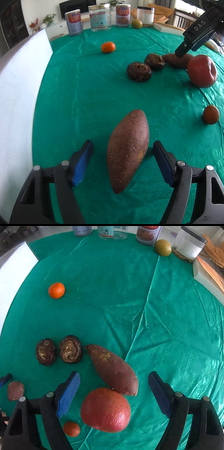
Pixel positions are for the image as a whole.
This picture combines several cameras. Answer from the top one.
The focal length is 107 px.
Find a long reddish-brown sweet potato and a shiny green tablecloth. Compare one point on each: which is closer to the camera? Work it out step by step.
Long reddish-brown sweet potato: at (127, 149), depth ≈ 9.0 cm
Shiny green tablecloth: at (89, 86), depth ≈ 16.9 cm
Comparison: 9.0 < 16.9
Closer to the camera: long reddish-brown sweet potato
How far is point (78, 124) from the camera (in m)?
0.135
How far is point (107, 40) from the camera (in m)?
0.269
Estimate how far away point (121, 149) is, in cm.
9.2
